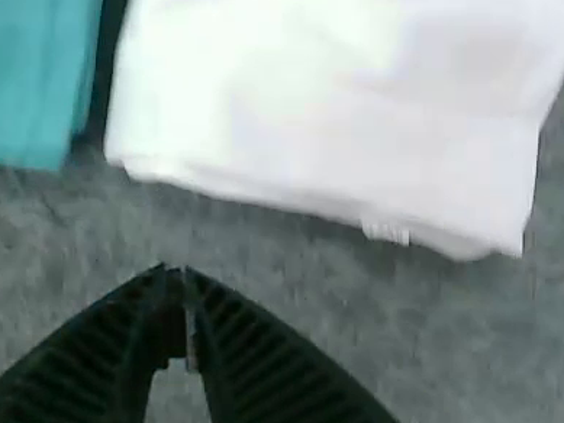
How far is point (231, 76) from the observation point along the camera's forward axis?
215mm

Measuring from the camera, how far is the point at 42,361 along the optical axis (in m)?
0.100

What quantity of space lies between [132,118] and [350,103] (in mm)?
76

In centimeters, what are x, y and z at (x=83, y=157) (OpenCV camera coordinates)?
(-6.8, -1.9, 22.1)

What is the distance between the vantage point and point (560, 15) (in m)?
0.263

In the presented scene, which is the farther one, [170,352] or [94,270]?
[94,270]

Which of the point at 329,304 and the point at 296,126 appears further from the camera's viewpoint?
the point at 329,304

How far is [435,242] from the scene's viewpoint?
24.1 cm

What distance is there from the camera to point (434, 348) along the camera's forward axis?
10.81 inches

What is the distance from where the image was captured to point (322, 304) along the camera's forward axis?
0.256m

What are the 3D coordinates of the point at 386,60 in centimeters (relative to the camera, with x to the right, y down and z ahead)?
(3.7, -5.4, 23.8)

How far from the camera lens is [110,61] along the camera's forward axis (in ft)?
0.728

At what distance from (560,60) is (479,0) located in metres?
0.040

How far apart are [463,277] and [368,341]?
49 millimetres

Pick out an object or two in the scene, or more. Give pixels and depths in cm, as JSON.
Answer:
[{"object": "white shirt", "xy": [351, 61], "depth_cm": 23.3}]

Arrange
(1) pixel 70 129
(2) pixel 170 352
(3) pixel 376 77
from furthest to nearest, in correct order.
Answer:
(3) pixel 376 77 → (1) pixel 70 129 → (2) pixel 170 352

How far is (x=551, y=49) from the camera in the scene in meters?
0.261

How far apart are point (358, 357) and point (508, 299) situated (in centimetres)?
7.2
